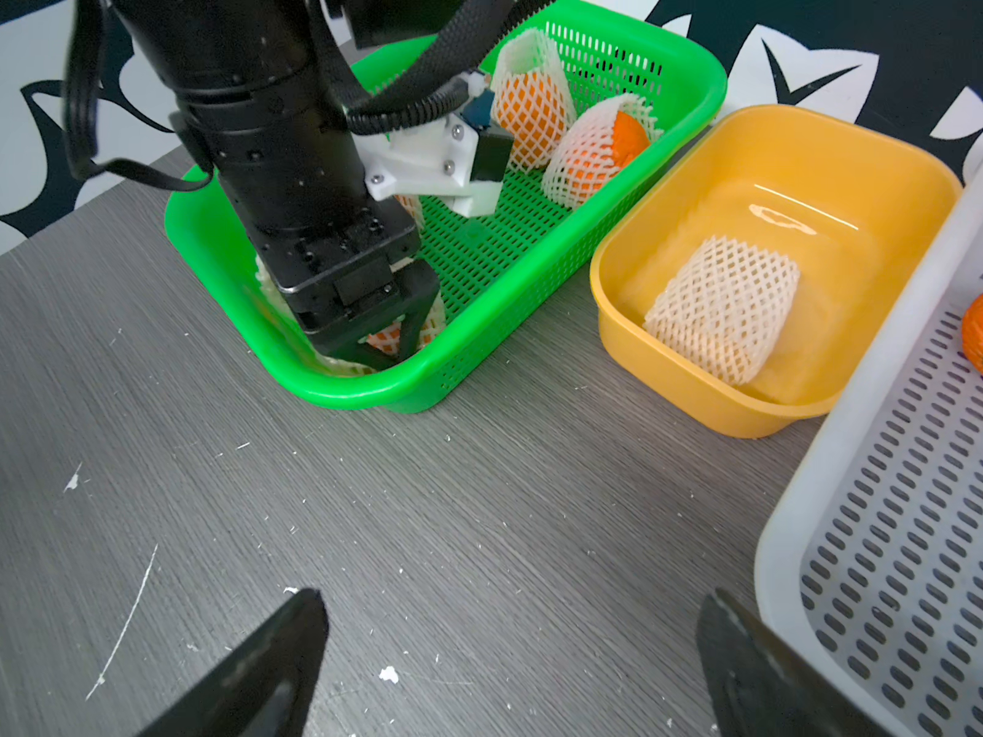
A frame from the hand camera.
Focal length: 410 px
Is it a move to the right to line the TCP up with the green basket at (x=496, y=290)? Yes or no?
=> No
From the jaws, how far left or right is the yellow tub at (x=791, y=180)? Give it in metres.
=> 0.231 m right
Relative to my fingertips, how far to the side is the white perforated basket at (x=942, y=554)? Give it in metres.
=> 0.235 m right
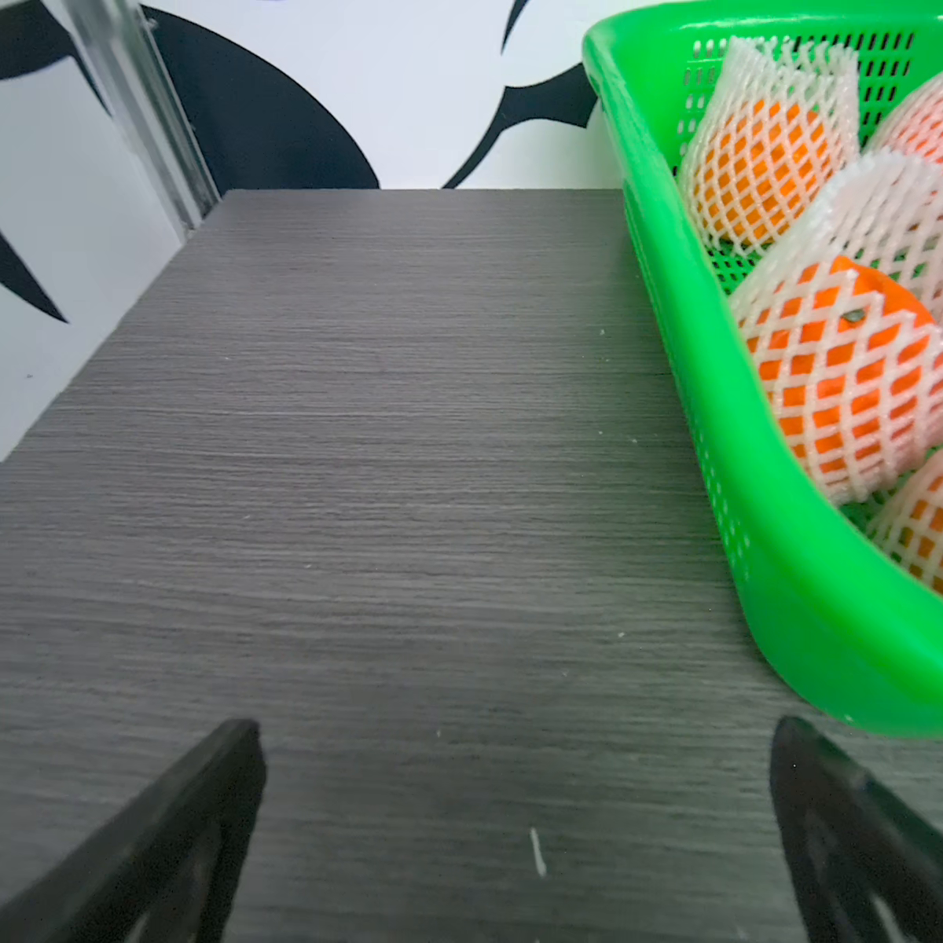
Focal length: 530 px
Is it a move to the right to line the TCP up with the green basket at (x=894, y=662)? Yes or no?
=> Yes
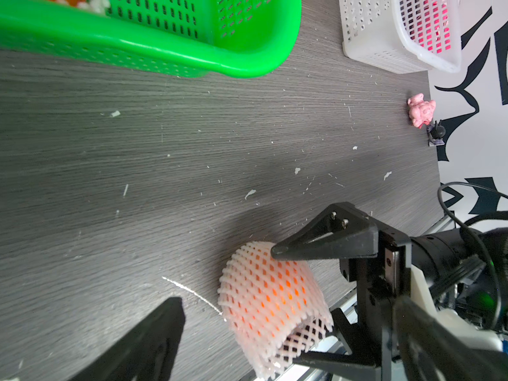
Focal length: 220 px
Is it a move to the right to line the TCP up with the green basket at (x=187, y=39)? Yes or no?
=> No
